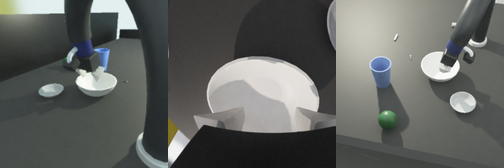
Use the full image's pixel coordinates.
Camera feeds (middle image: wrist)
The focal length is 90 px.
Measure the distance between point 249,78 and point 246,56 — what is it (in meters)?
0.036

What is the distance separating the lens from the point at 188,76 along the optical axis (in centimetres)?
18.7

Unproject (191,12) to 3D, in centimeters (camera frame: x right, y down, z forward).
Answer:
(-11.3, -12.3, 11.2)

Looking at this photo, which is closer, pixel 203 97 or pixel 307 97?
pixel 307 97

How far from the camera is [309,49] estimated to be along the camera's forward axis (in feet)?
0.371

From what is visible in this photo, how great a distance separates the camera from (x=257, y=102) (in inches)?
7.04

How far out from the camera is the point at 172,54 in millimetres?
164

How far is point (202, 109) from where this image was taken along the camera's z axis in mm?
241

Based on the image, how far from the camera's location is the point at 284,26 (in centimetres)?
10.6

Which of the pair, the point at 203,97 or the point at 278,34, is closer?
the point at 278,34

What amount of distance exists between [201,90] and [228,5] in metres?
0.178

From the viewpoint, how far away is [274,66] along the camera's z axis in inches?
4.72

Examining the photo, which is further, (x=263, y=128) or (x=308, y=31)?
(x=263, y=128)

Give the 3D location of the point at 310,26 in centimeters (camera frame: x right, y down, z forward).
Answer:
(7.7, -8.2, 9.5)

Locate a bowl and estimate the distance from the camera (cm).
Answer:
(263, 93), 16.5 cm

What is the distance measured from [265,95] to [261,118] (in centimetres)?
5.2

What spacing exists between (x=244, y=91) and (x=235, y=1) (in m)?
0.148

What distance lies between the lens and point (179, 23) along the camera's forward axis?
4.89 inches
